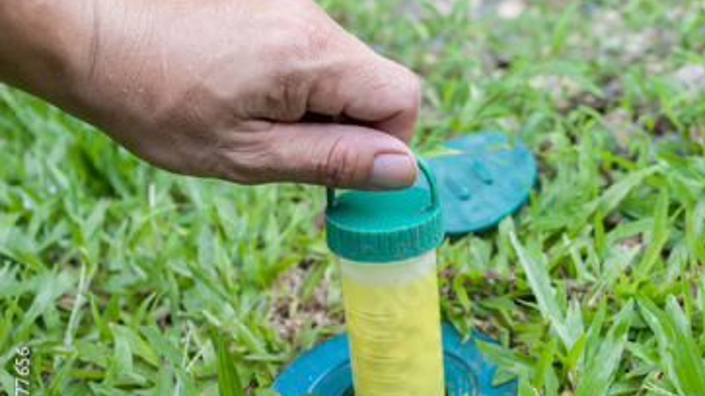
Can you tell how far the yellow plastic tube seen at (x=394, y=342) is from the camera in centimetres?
Around 52.9 centimeters
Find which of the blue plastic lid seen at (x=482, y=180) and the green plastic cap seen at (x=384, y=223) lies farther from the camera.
The blue plastic lid
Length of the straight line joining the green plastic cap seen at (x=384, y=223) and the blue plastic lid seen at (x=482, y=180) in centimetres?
Around 22.0 centimeters
